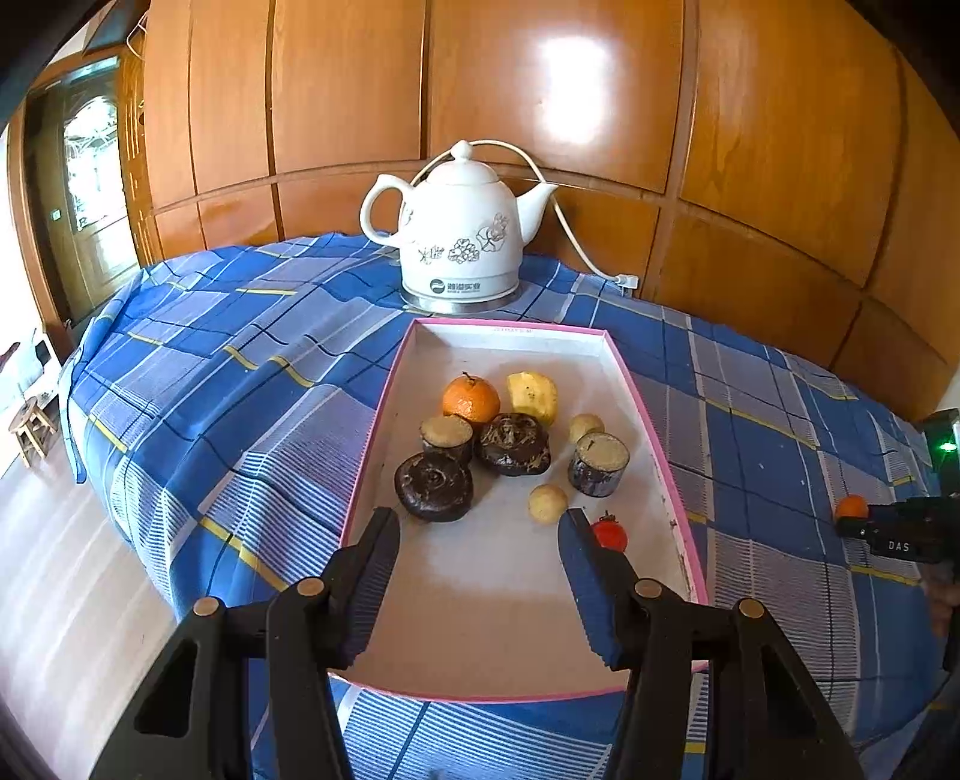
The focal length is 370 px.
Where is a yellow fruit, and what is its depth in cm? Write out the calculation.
Pixel: (531, 391)
Edge pixels: (510, 399), (557, 399)
Size in pixels = 557 - 510 = 47 px
True size ≈ 3.5 cm
Depth = focal length · true size / size in pixels = 370 · 3.5 / 47 = 27.6 cm
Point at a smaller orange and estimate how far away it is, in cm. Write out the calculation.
Pixel: (468, 396)
Edge pixels: (444, 390), (499, 407)
Size in pixels = √((499 - 444)² + (407 - 390)²) = 58 px
True size ≈ 4.0 cm
Depth = focal length · true size / size in pixels = 370 · 4.0 / 58 = 25.5 cm
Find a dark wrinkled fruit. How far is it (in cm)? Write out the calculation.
Pixel: (511, 443)
Edge pixels: (476, 444), (548, 444)
Size in pixels = 548 - 476 = 72 px
True size ≈ 4.7 cm
Depth = focal length · true size / size in pixels = 370 · 4.7 / 72 = 24.2 cm
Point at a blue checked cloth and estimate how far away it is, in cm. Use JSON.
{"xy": [204, 339], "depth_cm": 38.0}
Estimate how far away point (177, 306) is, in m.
0.47
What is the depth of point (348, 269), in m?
0.48
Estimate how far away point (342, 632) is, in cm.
6.5
